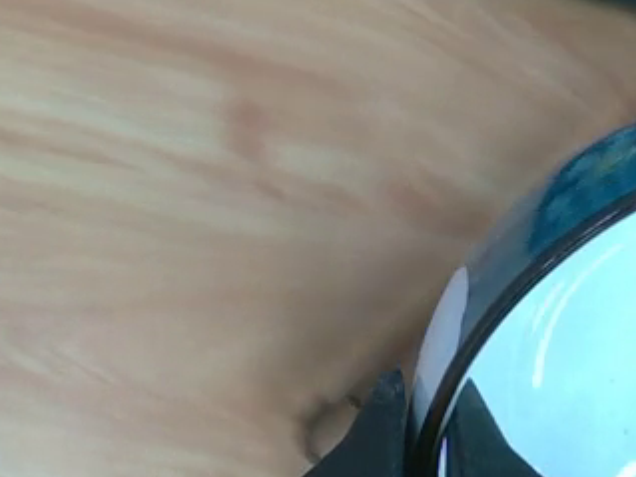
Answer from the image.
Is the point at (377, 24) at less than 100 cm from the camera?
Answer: Yep
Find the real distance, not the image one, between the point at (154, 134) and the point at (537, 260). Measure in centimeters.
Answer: 31.4 cm
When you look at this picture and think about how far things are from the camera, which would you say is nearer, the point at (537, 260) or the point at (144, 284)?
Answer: The point at (537, 260)
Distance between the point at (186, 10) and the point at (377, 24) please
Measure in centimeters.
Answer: 9.0 cm
